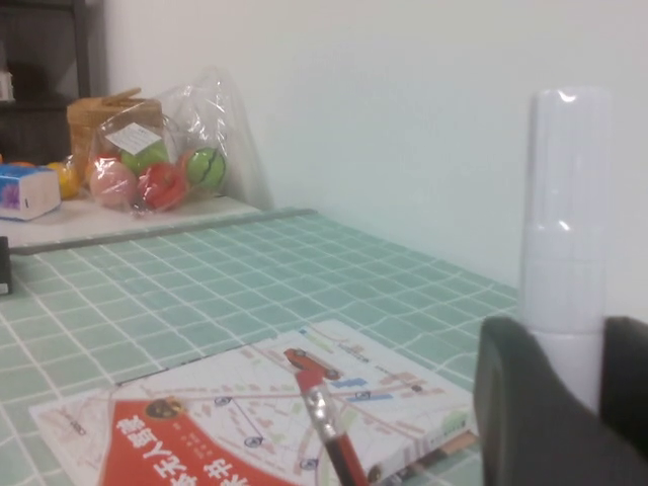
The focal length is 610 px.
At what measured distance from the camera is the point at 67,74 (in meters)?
1.62

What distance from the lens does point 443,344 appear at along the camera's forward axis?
572 millimetres

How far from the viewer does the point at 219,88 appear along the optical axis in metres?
1.06

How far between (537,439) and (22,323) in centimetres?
58.0

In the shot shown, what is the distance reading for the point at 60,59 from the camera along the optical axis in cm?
163.8

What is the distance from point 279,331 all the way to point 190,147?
1.906ft

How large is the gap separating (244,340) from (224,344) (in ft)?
0.07

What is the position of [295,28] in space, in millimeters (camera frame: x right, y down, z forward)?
(-31, -329, 912)

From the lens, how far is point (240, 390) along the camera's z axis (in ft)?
1.55

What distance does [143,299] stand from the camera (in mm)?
642

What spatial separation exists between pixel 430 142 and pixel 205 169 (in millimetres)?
423

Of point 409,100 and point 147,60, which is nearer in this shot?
point 409,100

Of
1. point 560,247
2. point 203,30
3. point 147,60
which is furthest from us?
point 147,60

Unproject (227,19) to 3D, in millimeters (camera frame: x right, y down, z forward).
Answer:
(-150, -389, 1038)

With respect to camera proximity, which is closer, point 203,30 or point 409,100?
point 409,100

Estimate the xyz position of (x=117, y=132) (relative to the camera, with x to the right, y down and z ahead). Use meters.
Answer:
(-0.312, -0.186, 0.969)

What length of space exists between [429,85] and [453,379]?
1.283ft

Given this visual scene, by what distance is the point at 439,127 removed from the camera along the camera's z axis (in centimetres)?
74.8

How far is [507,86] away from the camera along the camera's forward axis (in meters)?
0.67

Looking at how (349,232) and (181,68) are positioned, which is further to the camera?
(181,68)

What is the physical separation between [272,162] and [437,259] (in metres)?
0.34

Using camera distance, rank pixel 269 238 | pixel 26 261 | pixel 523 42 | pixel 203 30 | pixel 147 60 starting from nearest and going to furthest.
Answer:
pixel 523 42 < pixel 26 261 < pixel 269 238 < pixel 203 30 < pixel 147 60

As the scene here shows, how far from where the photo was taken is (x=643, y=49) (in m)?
0.56
